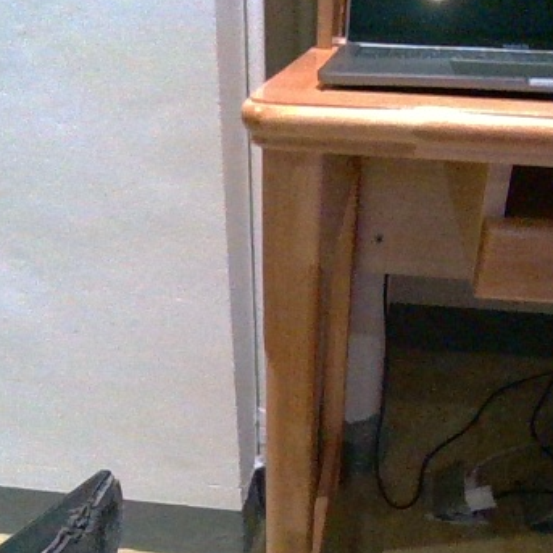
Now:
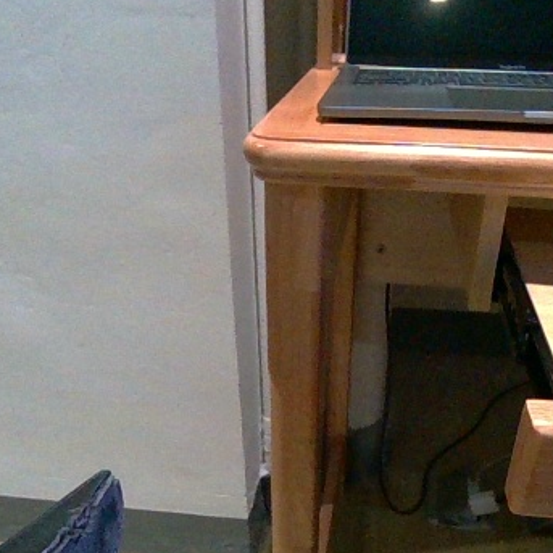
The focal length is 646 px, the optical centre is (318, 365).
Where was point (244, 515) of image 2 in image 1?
[238, 506]
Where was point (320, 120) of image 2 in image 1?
[320, 87]
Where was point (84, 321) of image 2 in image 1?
[78, 306]
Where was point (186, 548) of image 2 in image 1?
[179, 541]
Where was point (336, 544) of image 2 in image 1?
[330, 538]
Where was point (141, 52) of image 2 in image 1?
[138, 30]
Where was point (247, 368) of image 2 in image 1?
[243, 356]
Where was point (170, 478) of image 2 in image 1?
[163, 468]
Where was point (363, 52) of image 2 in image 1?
[365, 33]
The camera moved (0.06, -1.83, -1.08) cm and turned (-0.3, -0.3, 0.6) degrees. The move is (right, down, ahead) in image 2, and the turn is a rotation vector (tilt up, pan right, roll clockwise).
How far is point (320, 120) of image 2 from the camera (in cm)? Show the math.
In image 1: (320, 87)
Lens distortion: small
Corrected for the turn = (320, 87) rotated by (0.3, 0.3, -0.6) degrees = (320, 83)
Shift in y = 83 − 120 = -37 px
Pixels from centre = 83 − 365 = -282 px
Depth = (focal length × move down − pixels from centre × move ahead) ÷ shift = (646 × (-1.83) − (-282) × (-1.08)) ÷ (-37) = (-1182.18 − 304.56) ÷ (-37) = -1486.74 ÷ (-37) = 40.2 cm
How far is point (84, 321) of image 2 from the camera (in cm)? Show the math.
In image 1: (78, 306)
Lens distortion: small
Corrected for the turn = (78, 306) rotated by (0.3, 0.3, -0.6) degrees = (81, 305)
Shift in y = 305 − 321 = -16 px
Pixels from centre = 305 − 365 = -60 px
Depth = (focal length × move down − pixels from centre × move ahead) ÷ shift = (646 × (-1.83) − (-60) × (-1.08)) ÷ (-16) = (-1182.18 − 64.8) ÷ (-16) = -1246.98 ÷ (-16) = 77.9 cm
